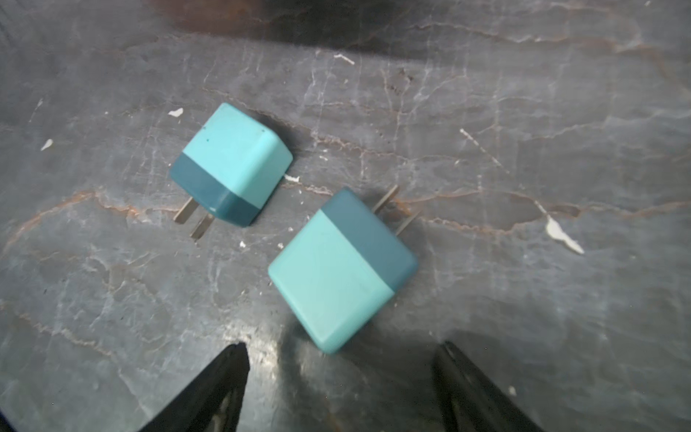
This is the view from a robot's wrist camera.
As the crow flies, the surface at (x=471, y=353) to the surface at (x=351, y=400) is 5 cm.
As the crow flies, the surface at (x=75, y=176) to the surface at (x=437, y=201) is 24 cm.
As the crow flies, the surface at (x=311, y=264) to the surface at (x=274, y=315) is 4 cm.
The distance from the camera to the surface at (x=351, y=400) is 10 cm.
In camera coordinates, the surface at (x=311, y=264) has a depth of 9 cm.
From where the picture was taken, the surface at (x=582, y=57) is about 12 cm away.
